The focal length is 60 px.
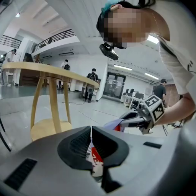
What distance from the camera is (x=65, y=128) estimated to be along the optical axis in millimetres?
464

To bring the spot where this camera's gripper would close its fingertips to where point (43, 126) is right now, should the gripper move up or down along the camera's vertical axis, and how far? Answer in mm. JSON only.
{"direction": "down", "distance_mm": 216}

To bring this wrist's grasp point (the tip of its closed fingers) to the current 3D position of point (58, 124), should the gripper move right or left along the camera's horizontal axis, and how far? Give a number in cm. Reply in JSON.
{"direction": "left", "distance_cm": 19.2}

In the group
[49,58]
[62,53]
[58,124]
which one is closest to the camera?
[58,124]

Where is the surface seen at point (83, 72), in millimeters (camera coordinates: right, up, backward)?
(-827, 1590, -3263)

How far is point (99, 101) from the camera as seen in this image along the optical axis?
3.572 meters

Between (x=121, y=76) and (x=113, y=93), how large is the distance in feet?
5.577

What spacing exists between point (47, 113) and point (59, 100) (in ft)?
2.728

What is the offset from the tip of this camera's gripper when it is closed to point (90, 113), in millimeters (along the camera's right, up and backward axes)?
(-217, -412, -1518)

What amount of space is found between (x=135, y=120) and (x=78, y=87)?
3.566 meters

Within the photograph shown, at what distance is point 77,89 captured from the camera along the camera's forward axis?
345.4 cm

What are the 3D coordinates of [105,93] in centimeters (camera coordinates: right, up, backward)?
(70.7, 36.0, -516.9)

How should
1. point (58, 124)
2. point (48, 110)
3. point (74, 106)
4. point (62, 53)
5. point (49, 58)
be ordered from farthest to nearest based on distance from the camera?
point (49, 58)
point (62, 53)
point (74, 106)
point (48, 110)
point (58, 124)

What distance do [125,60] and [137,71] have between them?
61.57 inches

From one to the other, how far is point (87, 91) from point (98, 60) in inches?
81.23

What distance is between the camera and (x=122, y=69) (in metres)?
4.293

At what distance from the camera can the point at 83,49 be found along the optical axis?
2.718 meters

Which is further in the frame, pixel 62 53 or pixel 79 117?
pixel 62 53

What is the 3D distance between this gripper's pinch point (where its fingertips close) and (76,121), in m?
1.184

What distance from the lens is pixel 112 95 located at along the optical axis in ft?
16.777

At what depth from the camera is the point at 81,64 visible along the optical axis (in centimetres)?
323.0

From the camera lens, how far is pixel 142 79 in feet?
14.641

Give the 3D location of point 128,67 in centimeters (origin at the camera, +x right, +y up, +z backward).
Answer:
(195.2, 187.3, -324.2)

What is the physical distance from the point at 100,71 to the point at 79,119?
2.849 metres

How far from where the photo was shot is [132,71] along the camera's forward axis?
4180 mm

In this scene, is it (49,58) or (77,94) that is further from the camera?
(49,58)

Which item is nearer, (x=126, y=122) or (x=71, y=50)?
(x=126, y=122)
